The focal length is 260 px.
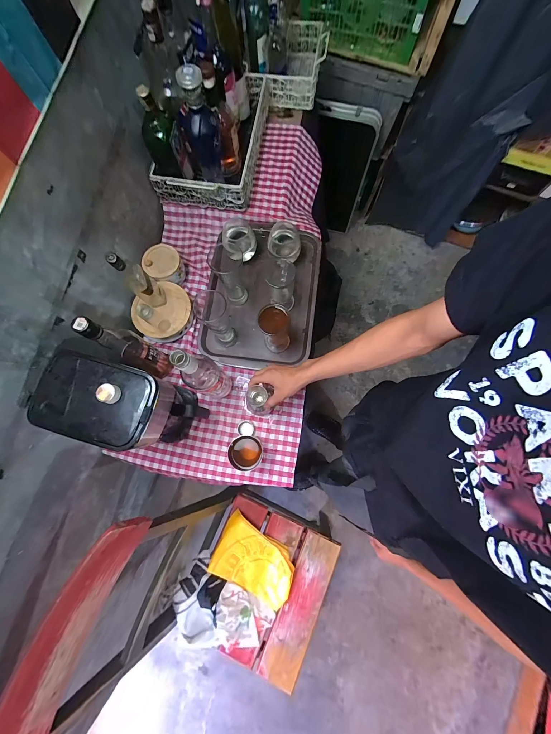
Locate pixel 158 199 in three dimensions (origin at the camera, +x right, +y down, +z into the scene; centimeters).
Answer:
(-32.8, -46.8, 73.3)

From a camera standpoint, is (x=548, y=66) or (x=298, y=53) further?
(x=298, y=53)

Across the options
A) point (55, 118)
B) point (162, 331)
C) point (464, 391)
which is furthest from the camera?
point (162, 331)

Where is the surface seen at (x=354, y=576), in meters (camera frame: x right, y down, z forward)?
(0.332, 0.888, 1.106)

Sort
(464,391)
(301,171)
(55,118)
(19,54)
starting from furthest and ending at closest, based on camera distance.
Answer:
(301,171), (55,118), (19,54), (464,391)

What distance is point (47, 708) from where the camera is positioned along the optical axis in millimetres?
437

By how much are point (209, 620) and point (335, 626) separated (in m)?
0.686

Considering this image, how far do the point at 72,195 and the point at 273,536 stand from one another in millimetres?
1009

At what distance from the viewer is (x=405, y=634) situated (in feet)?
3.579

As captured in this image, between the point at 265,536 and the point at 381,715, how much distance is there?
3.361 feet

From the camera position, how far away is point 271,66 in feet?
2.469

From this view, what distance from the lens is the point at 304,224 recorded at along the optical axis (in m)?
0.768

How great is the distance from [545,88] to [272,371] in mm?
1171

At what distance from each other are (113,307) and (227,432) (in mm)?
415

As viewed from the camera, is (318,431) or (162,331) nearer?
(162,331)

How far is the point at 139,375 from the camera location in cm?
44.4

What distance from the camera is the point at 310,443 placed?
1.339 meters

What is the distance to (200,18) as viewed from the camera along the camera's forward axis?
0.694 metres

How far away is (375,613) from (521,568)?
1.266 metres

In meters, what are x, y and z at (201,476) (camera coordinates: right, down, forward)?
(-0.180, 0.267, 0.635)

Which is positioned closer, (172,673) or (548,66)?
(548,66)

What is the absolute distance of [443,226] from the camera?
53.62 inches

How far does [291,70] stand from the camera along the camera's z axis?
0.849 meters
